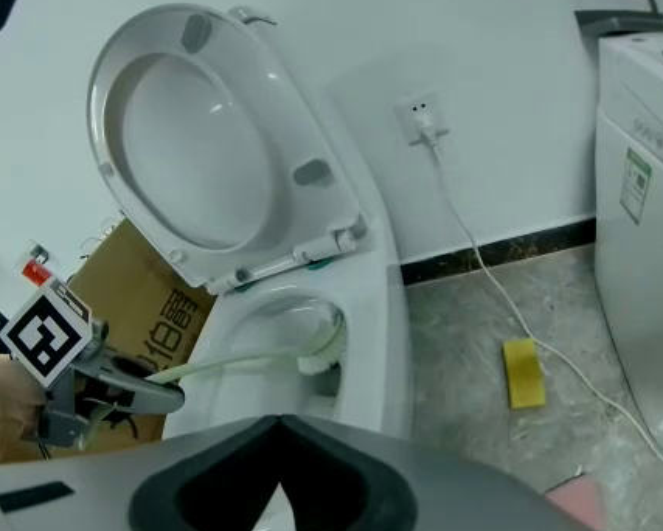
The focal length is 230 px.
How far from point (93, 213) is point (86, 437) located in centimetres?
88.2

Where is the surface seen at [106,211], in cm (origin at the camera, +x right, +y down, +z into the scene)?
(-77.7, -22.2, 60.0)

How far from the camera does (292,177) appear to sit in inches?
10.21

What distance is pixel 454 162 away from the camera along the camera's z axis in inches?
18.63

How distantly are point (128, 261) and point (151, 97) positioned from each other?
1.097 feet

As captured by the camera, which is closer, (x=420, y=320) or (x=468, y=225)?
(x=468, y=225)

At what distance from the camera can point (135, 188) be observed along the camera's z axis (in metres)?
0.297

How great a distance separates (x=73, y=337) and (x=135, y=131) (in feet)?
0.978

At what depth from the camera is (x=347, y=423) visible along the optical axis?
182mm

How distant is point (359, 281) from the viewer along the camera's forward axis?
0.295 m

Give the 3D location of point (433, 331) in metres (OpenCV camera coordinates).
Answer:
(0.275, 0.167, 0.599)

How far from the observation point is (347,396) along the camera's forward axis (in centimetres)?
20.1

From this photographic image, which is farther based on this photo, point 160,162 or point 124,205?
point 124,205

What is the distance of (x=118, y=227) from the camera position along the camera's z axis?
1.232ft

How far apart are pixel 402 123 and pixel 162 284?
60.6cm

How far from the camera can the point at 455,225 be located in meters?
0.577

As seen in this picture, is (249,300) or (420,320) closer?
(249,300)
